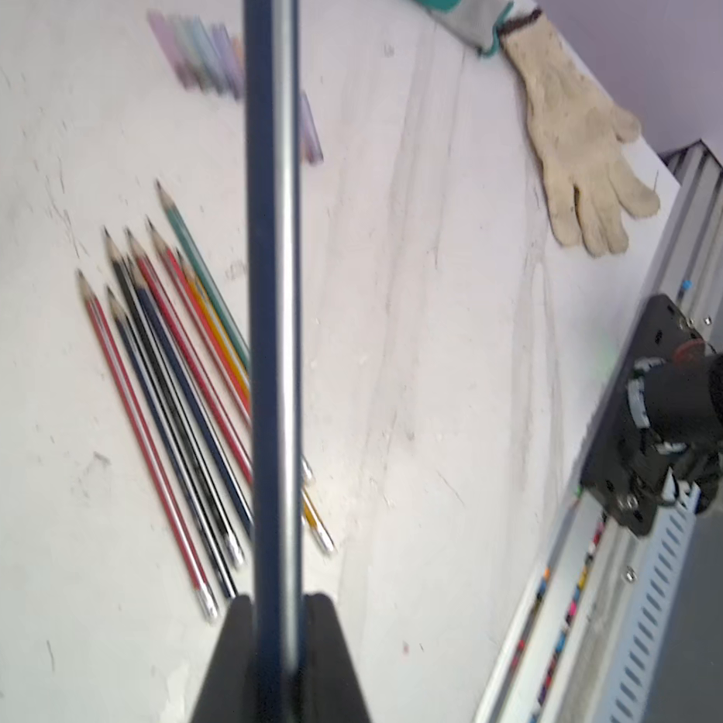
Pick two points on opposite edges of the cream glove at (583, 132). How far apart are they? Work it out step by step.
Physical size ≈ 20.6 cm
Opposite edges: (555, 28), (616, 253)
Apparent size = √((616 − 555)² + (253 − 28)²) = 233 px
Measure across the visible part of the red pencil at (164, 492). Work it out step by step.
Physical size ≈ 18.5 cm
Opposite edges: (79, 271), (214, 619)
Apparent size = √((214 − 79)² + (619 − 271)²) = 373 px
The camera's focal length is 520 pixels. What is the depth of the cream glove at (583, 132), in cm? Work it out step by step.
Distance = focal length × physical size / apparent size = 520 × 20.6 / 233 = 46.0 cm
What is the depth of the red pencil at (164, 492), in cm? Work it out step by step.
Distance = focal length × physical size / apparent size = 520 × 18.5 / 373 = 25.8 cm
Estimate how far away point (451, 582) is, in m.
0.334
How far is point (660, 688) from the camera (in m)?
0.386
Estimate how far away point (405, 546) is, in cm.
32.7
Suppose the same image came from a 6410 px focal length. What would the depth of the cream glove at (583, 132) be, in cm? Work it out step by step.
Distance = focal length × physical size / apparent size = 6410 × 20.6 / 233 = 566.7 cm
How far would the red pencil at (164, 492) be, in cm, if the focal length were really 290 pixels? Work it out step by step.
Distance = focal length × physical size / apparent size = 290 × 18.5 / 373 = 14.4 cm
